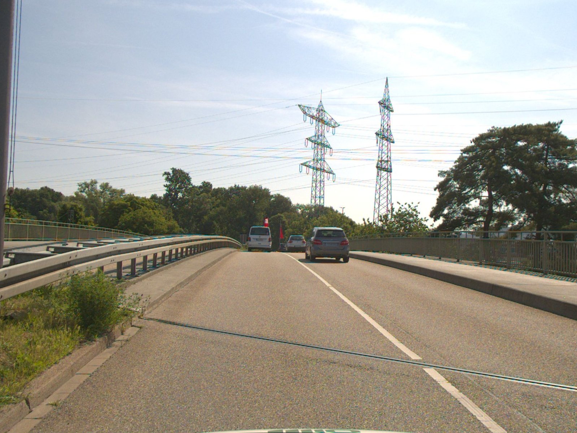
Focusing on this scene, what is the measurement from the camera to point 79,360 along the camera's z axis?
560 cm

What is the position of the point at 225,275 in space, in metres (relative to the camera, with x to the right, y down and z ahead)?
(-1.76, 1.57, 16.21)

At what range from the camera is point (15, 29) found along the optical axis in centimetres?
581

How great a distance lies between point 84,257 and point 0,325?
196 cm

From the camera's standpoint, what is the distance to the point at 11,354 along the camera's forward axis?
514 cm

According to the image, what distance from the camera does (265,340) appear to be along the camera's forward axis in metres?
7.19

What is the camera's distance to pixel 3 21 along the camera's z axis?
5689mm

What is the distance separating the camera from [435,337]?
25.2 feet

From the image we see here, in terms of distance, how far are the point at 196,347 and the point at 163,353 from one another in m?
0.47

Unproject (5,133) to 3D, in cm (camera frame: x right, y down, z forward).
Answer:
(-276, -77, 567)

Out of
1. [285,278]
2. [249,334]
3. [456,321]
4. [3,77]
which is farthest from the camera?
[285,278]

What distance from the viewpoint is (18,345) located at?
210 inches

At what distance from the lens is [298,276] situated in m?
16.4

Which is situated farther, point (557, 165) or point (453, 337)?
point (557, 165)

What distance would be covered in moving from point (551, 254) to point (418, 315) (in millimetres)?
9173

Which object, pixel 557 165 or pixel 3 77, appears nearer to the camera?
pixel 3 77

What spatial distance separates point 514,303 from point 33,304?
8652mm

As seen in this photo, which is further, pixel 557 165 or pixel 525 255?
pixel 557 165

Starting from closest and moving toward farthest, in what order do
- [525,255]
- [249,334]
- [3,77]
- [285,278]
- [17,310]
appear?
[3,77], [17,310], [249,334], [285,278], [525,255]

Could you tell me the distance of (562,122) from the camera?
36559 mm

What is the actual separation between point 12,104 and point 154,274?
836cm

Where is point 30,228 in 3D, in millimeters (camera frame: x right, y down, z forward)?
(-15410, 679, 34682)

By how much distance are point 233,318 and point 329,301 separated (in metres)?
2.84
